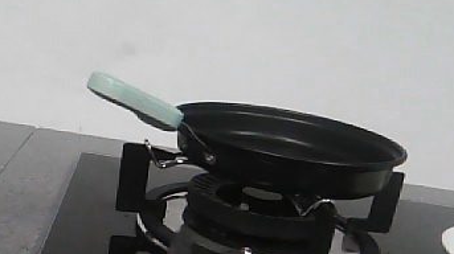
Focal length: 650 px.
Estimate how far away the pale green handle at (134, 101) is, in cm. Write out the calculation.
Physical size ~ 6.3 cm
Opposite edges: (89, 78), (180, 124)
Apparent size = sqrt((180 - 89)**2 + (124 - 78)**2) = 102 px
Distance = focal length * physical size / apparent size = 650 * 6.3 / 102 = 40.1 cm
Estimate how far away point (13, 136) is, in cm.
68.1
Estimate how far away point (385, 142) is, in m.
0.475
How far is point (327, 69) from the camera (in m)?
0.729
